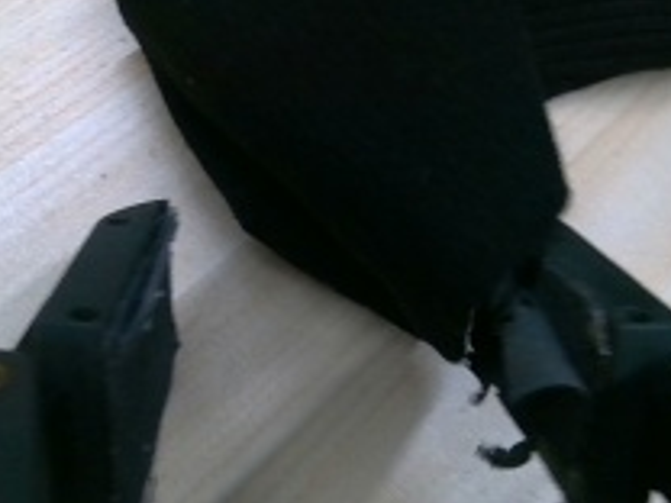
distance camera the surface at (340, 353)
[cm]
Approximately 11.9 centimeters
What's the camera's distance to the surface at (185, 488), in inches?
Approximately 4.2 inches
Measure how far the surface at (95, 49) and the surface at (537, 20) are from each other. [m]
Approximately 0.089 meters
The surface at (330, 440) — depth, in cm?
Approximately 11.4 centimeters
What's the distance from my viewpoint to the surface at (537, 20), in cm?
Approximately 14.6 centimeters
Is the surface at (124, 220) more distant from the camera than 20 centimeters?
No
